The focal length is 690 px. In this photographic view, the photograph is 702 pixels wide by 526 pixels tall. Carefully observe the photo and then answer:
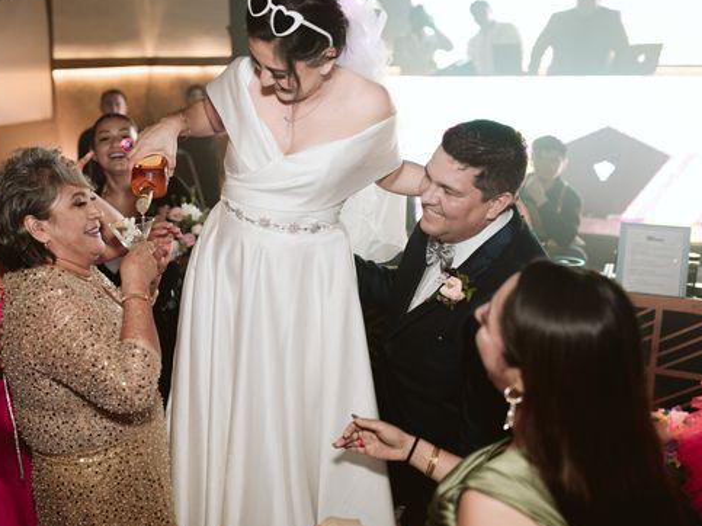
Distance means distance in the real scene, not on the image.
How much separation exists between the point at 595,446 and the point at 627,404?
0.08 metres

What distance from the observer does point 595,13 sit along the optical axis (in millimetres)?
6432

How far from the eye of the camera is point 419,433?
7.26 feet

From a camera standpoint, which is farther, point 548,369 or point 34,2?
point 34,2

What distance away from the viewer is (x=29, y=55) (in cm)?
781

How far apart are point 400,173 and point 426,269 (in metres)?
0.33

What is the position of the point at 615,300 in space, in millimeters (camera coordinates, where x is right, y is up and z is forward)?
(407, -58, 1097)

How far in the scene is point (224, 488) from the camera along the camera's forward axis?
198cm

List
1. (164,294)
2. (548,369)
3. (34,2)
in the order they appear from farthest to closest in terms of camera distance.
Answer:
(34,2) → (164,294) → (548,369)

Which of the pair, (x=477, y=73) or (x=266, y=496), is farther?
(x=477, y=73)

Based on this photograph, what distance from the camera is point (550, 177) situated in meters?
5.42

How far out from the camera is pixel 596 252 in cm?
613

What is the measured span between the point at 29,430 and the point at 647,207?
618cm

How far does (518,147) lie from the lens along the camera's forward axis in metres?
2.05

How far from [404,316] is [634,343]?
1066mm

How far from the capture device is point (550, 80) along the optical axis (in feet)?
21.9

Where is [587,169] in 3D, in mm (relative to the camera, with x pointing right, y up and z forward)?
(2211, 877, 6652)

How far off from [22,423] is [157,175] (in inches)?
29.3

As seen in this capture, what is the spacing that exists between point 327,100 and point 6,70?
7.01 meters

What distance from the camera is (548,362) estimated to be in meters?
1.09

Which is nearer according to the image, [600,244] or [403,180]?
[403,180]

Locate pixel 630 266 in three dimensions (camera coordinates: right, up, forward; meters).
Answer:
(1.34, -0.02, 3.43)

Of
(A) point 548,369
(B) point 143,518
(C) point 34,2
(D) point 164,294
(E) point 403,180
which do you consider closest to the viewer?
(A) point 548,369
